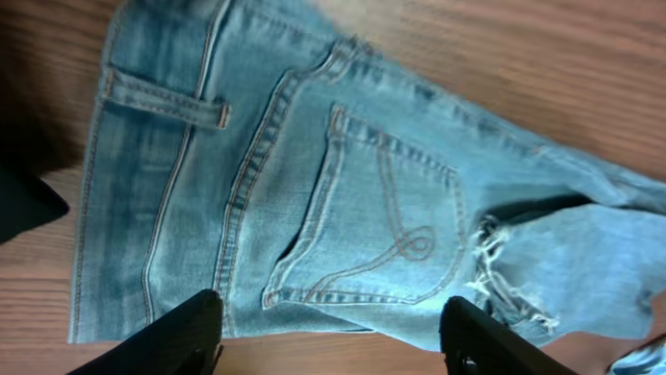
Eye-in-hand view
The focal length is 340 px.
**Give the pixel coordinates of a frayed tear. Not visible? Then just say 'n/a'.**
<494, 277>

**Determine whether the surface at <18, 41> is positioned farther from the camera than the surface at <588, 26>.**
nope

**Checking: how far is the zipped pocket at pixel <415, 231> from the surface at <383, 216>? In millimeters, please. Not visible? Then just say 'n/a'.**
n/a

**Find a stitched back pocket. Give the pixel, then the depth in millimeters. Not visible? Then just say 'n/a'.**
<380, 224>, 257 mm

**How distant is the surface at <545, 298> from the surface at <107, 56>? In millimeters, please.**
416 mm

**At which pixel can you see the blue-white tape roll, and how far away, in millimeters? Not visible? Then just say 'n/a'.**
n/a

